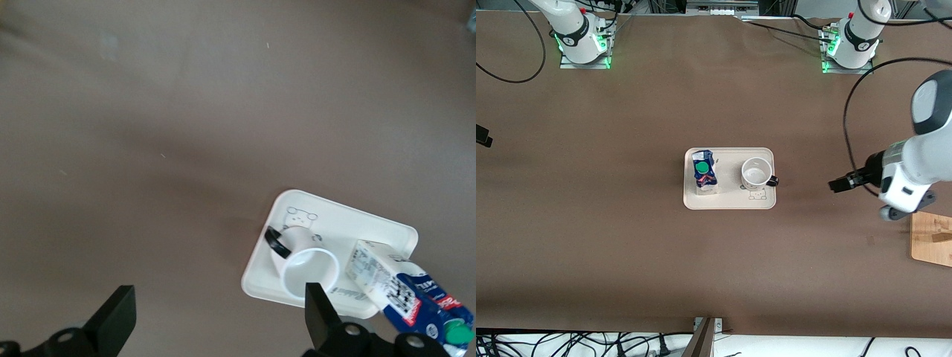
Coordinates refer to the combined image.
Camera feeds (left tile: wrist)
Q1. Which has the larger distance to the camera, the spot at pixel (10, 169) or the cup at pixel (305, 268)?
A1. The cup at pixel (305, 268).

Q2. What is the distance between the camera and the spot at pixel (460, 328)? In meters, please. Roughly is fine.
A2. 0.36 meters.

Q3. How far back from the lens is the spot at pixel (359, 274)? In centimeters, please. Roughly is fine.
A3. 52 centimeters.

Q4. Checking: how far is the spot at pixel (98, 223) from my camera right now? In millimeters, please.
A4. 454 millimeters.

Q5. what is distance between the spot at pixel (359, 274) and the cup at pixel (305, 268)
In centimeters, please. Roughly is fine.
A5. 10 centimeters.

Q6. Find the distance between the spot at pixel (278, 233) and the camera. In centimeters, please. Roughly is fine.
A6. 49 centimeters.

